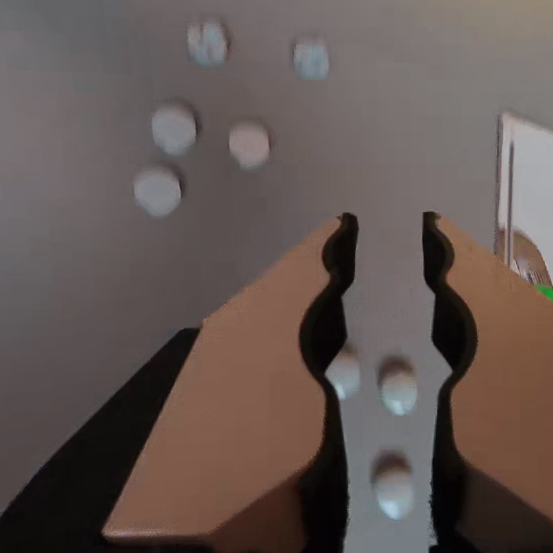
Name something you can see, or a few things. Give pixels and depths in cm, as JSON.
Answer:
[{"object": "grey table", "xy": [31, 251], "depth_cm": 20.3}]

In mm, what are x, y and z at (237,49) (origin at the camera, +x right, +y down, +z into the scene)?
(-13, -97, 240)

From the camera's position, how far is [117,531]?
0.070 metres

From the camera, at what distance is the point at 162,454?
3.09 inches

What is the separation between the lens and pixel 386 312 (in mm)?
221

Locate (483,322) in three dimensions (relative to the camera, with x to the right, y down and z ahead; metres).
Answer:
(0.037, 0.008, 0.090)

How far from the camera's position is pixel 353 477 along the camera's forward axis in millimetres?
201

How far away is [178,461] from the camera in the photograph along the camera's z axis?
0.253 feet

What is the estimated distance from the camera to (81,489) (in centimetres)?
7.6

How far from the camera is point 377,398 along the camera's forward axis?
21.1cm

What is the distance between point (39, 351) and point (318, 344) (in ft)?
0.406

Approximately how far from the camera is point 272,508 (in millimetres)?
69
